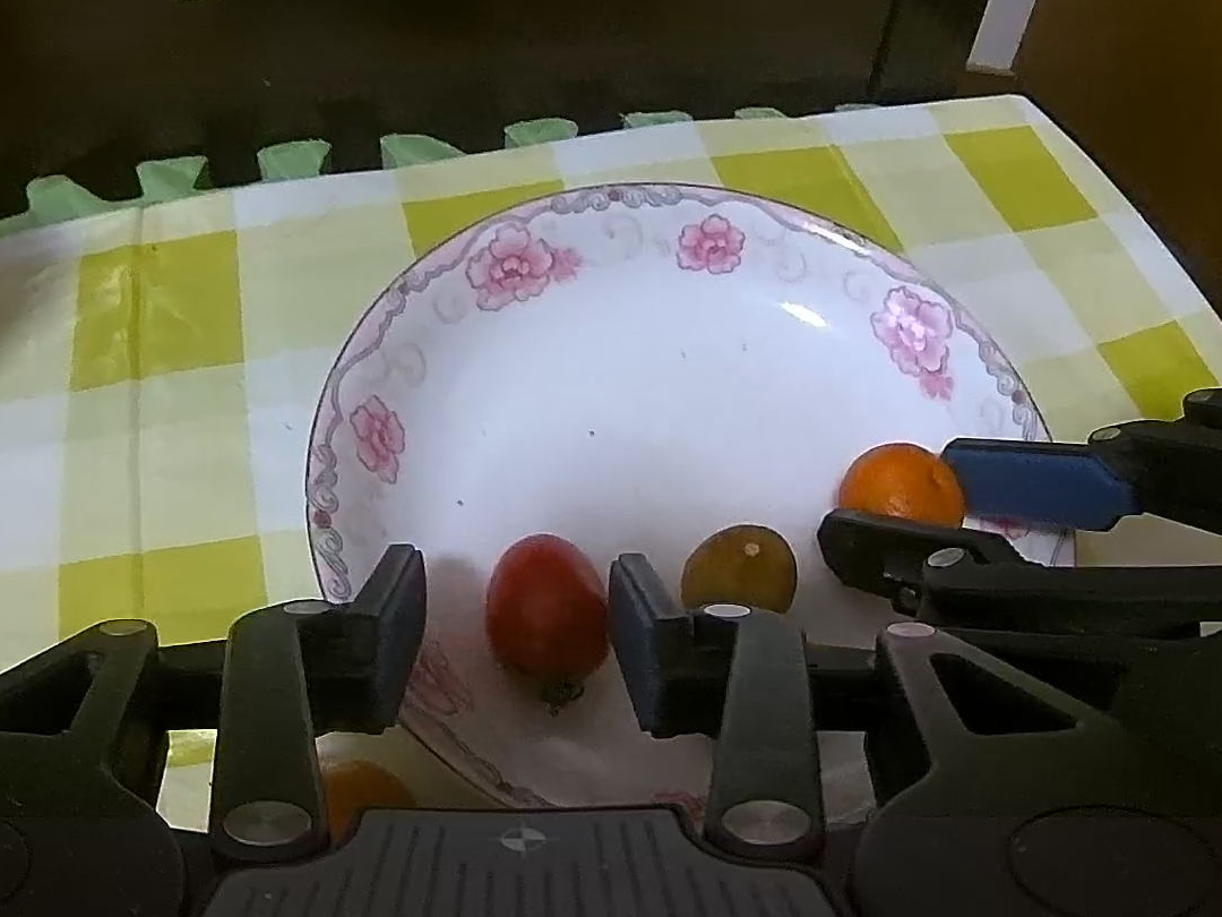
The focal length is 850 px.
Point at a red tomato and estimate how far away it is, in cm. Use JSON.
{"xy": [545, 596], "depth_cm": 15.7}
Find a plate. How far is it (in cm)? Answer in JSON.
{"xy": [609, 366], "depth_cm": 23.0}
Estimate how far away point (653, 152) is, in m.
0.299
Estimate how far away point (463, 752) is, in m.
0.145
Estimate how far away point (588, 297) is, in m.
0.239
